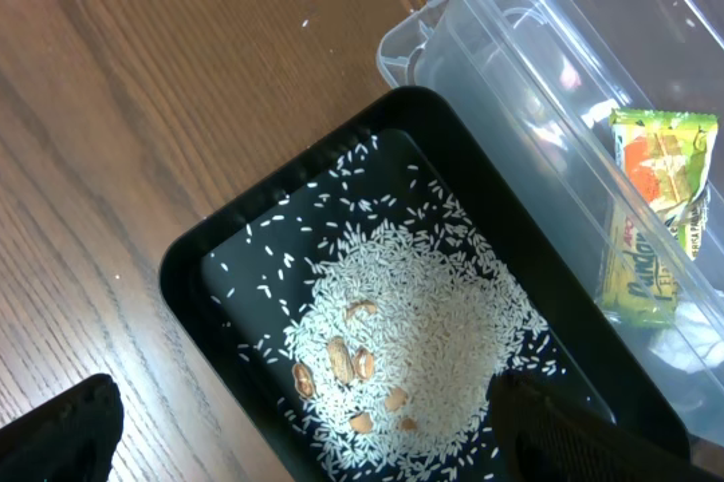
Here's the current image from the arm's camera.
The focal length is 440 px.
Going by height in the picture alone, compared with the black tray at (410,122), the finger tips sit lower.
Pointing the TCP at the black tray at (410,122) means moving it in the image up.
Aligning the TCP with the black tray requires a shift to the right.
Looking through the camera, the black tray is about 270 millimetres away.
